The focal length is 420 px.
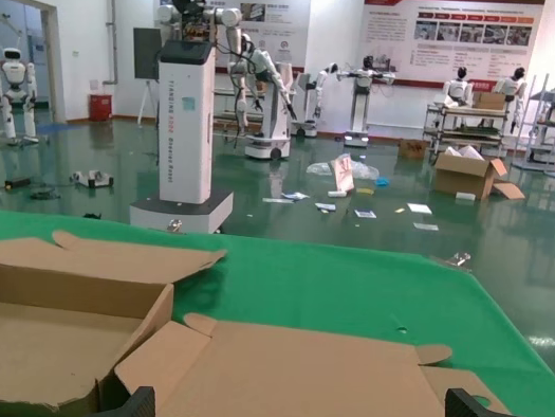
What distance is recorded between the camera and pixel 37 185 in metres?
3.845

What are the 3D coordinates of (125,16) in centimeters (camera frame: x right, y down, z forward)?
(-259.8, -327.0, 709.2)

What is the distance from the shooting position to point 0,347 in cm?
43.0

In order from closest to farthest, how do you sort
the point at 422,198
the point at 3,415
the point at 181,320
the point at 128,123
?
the point at 3,415
the point at 181,320
the point at 422,198
the point at 128,123

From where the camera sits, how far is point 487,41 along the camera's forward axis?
21.542 ft

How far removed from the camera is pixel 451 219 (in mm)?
3864

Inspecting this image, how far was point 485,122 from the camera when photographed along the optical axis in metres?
6.441

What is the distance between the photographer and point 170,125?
253.7 centimetres

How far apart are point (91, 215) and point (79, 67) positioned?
463.3cm

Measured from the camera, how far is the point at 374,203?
161.86 inches

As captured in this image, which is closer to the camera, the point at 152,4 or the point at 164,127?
the point at 164,127

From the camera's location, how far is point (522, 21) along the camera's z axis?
21.093ft

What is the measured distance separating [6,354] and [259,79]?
5257mm

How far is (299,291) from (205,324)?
0.168m

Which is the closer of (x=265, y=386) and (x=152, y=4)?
(x=265, y=386)

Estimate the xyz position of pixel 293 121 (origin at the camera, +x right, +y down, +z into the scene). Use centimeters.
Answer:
(27.0, -150.8, 727.2)

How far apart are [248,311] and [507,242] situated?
11.156ft

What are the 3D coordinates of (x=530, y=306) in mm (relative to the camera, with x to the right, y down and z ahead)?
(1459, 566, 2381)

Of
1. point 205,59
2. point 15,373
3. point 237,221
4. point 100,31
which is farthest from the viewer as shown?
point 100,31

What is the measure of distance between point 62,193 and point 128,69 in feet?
14.248

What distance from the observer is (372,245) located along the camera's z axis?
3.086 metres

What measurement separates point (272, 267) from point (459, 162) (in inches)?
180.21

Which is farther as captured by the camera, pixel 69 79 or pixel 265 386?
pixel 69 79
